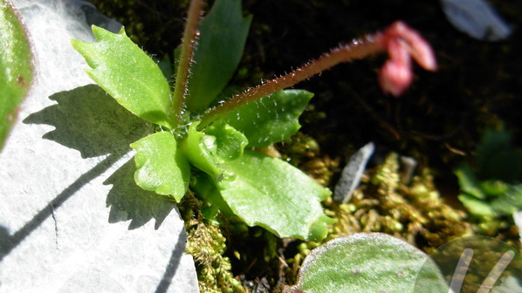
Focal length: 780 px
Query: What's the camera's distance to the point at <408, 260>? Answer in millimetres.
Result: 151 mm
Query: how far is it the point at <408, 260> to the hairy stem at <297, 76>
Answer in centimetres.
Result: 4.4 cm
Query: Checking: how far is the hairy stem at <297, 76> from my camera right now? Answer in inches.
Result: 5.4 in
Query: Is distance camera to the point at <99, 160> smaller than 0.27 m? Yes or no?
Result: Yes
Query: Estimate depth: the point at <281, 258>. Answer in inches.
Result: 6.2 in
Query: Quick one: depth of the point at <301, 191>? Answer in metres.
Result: 0.152 m
